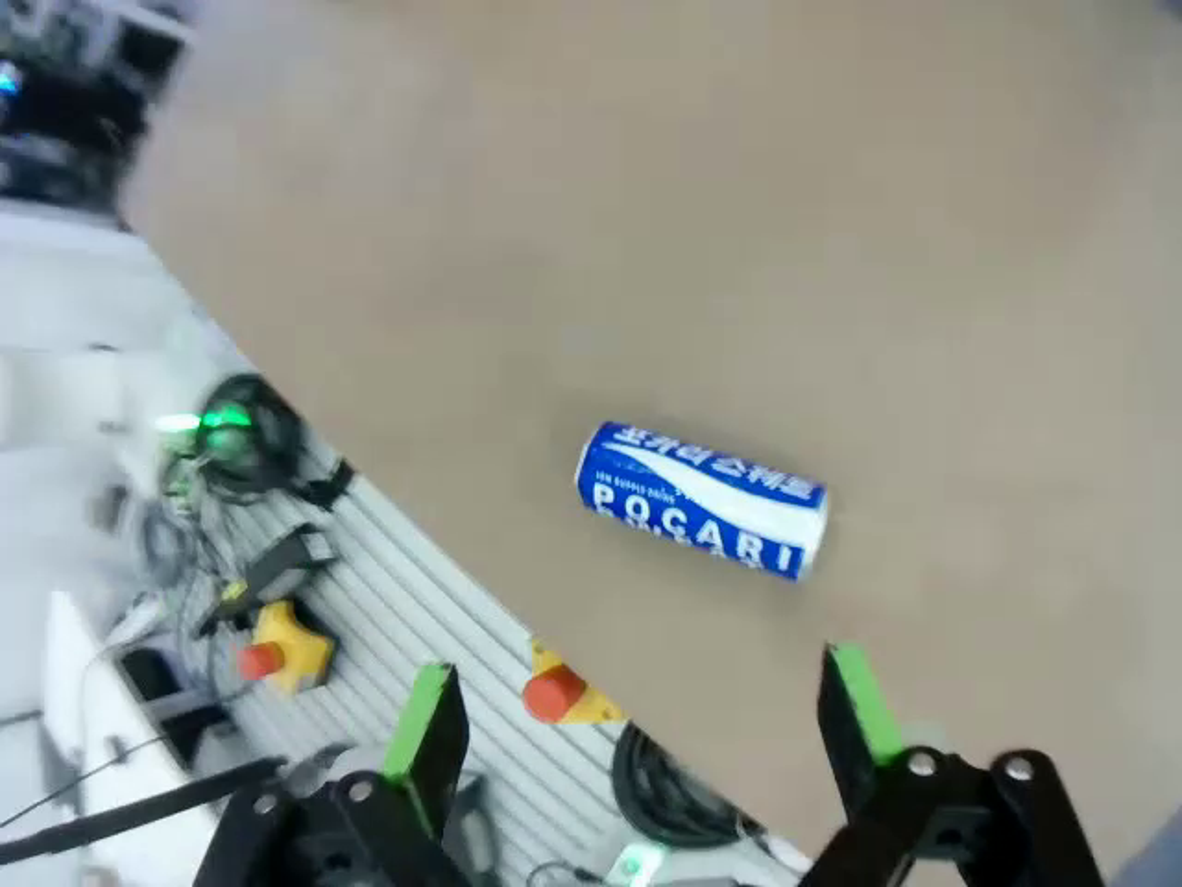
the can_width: 0.052 m.
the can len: 0.137 m.
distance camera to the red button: 0.467 m.
